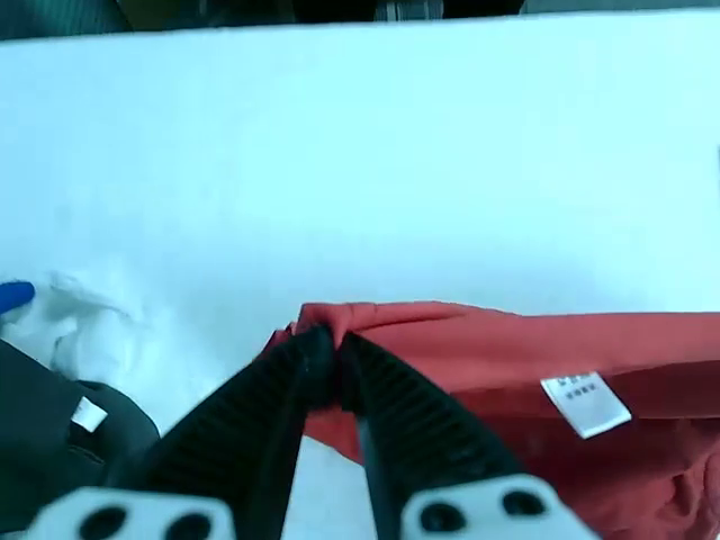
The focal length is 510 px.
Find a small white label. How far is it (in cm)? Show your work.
Position in the image: (88, 415)
Edge pixels: (76, 407), (99, 423)
Span in pixels = sqrt((99 - 76)^2 + (423 - 407)^2) = 28 px
Real span ≈ 1.5 cm
Distance from the camera = focal length * real span / span in pixels = 510 * 1.5 / 28 = 27.3 cm
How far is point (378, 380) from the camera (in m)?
0.115
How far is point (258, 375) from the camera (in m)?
0.112
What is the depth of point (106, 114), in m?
0.405
